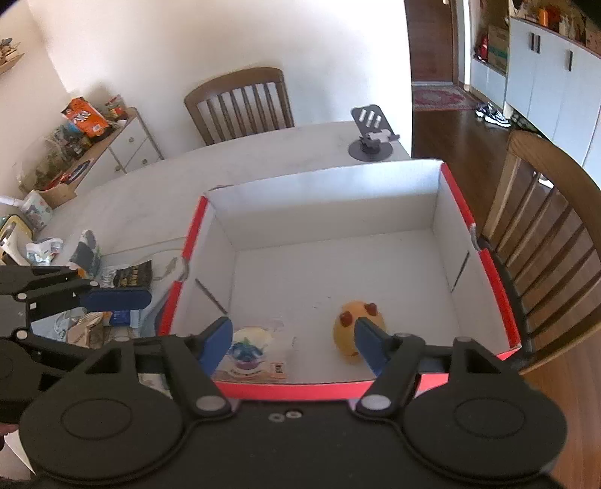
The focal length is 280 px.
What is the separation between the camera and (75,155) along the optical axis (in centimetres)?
92.5

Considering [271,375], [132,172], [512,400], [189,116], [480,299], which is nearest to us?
[512,400]

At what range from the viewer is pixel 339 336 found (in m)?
0.227

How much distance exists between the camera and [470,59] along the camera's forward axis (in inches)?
71.36

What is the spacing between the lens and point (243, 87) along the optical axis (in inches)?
41.04

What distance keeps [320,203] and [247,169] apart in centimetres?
25.5

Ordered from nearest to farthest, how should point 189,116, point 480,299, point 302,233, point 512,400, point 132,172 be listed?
point 512,400
point 480,299
point 302,233
point 132,172
point 189,116

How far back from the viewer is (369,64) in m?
0.961

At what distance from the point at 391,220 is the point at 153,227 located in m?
0.418

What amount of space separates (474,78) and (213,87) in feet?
8.336

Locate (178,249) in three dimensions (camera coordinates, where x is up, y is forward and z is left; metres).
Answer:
(0.013, 0.428, 0.188)

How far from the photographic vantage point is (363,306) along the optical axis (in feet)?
0.732

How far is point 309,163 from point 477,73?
2688mm

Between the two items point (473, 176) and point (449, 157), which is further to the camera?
point (449, 157)

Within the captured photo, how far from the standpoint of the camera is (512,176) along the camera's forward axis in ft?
1.618

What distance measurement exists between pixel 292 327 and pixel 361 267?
109 mm

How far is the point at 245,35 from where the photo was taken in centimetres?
86.1

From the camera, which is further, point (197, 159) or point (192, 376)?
point (197, 159)

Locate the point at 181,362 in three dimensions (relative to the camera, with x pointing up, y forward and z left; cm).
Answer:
(-3.1, 7.3, 3.3)

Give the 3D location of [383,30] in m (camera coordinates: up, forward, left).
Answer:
(0.924, 0.821, -0.362)

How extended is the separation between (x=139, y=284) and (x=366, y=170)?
1.136 ft

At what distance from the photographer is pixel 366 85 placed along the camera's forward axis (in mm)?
1041

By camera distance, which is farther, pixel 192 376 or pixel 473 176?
pixel 473 176
